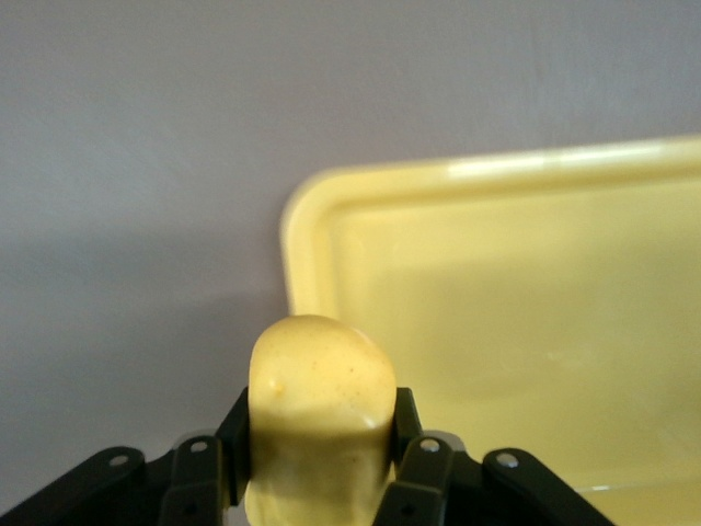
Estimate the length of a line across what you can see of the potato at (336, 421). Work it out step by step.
Real size ≈ 4.6 cm
Endpoints: (250, 419), (390, 423)
Apparent size = √((390 - 250)² + (423 - 419)²) = 140 px
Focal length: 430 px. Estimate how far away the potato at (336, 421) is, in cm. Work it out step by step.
Distance = focal length · real size / apparent size = 430 · 4.6 / 140 = 14.1 cm
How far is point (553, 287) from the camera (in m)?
0.277
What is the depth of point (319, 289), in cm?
27.0
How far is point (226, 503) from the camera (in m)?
0.096
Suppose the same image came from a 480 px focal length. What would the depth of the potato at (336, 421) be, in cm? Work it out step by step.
Distance = focal length · real size / apparent size = 480 · 4.6 / 140 = 15.8 cm
